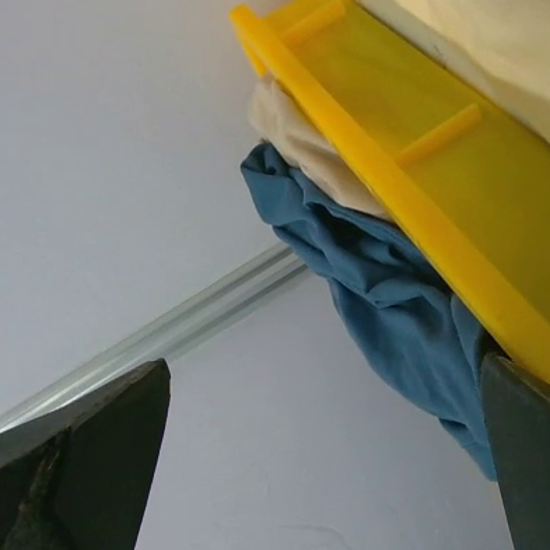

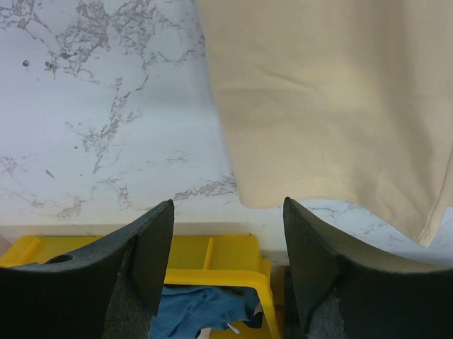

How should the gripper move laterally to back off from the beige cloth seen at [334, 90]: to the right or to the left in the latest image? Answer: left
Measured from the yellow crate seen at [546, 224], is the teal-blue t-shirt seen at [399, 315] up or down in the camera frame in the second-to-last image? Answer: down
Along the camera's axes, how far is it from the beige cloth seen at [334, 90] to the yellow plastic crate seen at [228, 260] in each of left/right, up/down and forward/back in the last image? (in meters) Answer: 0.071 to the left, 0.148 down, 0.103 forward
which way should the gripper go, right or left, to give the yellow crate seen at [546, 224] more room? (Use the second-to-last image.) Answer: left
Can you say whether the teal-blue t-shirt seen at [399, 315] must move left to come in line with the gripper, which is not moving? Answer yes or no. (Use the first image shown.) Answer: yes
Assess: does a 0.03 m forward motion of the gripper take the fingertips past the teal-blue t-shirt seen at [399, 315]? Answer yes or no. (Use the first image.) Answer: no
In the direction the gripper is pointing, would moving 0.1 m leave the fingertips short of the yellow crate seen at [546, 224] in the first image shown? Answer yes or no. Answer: no
